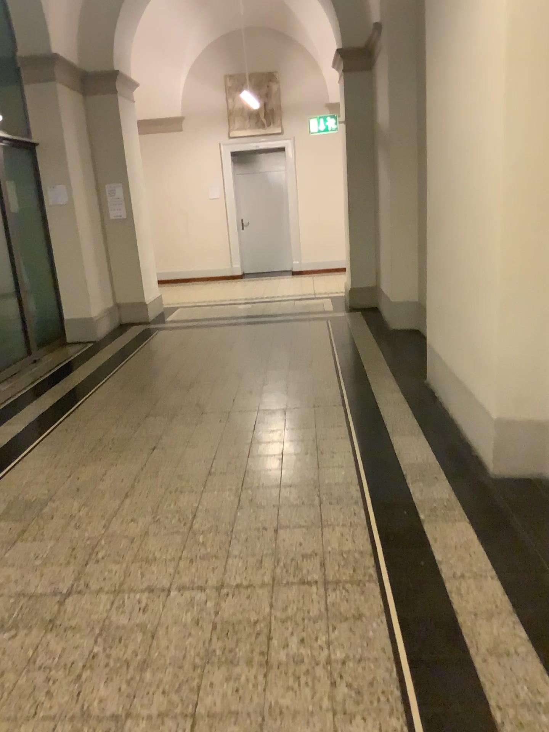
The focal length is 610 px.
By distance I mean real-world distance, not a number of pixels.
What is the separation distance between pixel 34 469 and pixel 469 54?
3258 millimetres

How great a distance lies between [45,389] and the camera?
16.4 feet

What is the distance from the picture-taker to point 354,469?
10.7ft

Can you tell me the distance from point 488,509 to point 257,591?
1.15 meters

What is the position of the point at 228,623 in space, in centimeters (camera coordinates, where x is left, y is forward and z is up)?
(16, 213, -93)

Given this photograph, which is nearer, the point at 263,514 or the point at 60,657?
the point at 60,657

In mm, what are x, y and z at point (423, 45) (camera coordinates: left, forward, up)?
(-1035, 4195, 2156)

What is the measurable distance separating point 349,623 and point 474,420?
5.46 ft

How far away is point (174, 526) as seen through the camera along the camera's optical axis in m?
2.81

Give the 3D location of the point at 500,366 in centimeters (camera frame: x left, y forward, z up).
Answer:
(-109, 292, -4)

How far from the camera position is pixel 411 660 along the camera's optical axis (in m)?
1.90

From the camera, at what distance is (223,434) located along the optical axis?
388cm

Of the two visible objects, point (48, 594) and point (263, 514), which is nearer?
point (48, 594)

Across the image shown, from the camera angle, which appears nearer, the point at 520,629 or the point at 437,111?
the point at 520,629

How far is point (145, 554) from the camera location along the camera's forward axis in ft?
8.52

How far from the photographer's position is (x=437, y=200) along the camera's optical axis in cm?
396

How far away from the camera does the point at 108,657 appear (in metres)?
2.01

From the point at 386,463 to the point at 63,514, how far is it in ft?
5.55

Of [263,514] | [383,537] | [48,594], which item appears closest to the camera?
[48,594]

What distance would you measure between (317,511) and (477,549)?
73 cm

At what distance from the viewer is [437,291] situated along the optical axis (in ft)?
13.6

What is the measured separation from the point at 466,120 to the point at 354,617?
2465 millimetres

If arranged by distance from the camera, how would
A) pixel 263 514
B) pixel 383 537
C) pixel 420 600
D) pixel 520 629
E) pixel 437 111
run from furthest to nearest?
pixel 437 111, pixel 263 514, pixel 383 537, pixel 420 600, pixel 520 629
